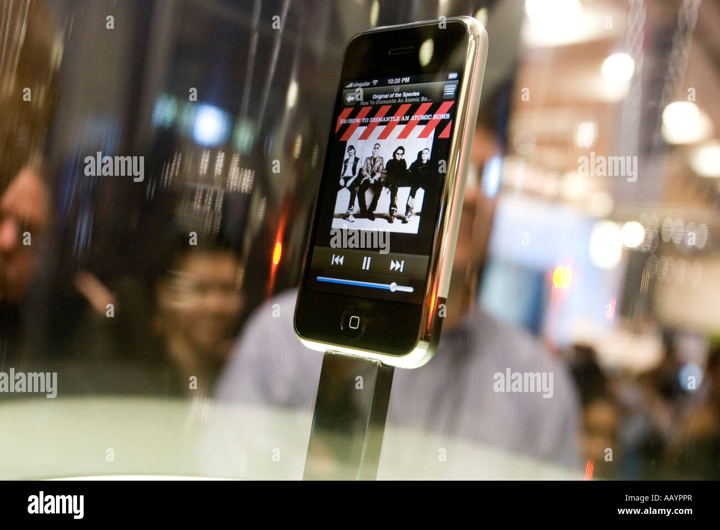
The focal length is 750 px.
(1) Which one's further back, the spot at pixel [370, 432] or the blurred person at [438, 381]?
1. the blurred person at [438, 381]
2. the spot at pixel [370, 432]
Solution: 1. the blurred person at [438, 381]
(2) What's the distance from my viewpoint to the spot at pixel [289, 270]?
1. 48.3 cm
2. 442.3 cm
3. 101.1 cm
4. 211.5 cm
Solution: 3. 101.1 cm
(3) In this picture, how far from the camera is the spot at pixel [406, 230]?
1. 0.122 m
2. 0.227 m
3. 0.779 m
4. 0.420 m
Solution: 3. 0.779 m
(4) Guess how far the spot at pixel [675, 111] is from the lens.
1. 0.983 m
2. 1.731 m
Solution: 1. 0.983 m
